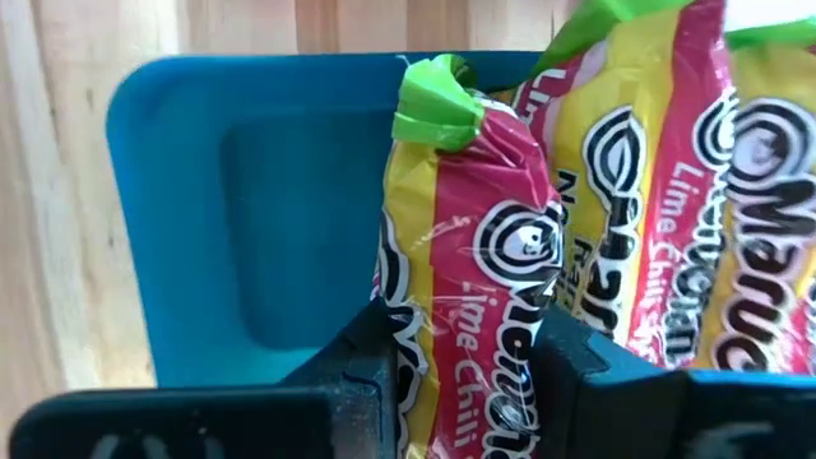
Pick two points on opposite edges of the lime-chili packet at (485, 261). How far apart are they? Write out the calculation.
Physical span ≈ 3.4 cm
Edge pixels: (377, 252), (562, 268)
Span in the image = √((562 − 377)² + (268 − 252)²) = 186 px
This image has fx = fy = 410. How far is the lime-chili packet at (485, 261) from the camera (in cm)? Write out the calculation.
Distance = focal length × physical span / span in the image = 410 × 3.4 / 186 = 7.5 cm
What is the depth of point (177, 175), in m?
0.17
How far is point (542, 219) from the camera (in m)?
0.07
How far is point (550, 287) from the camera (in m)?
0.07
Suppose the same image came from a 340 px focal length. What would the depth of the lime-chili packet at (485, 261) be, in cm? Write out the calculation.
Distance = focal length × physical span / span in the image = 340 × 3.4 / 186 = 6.2 cm
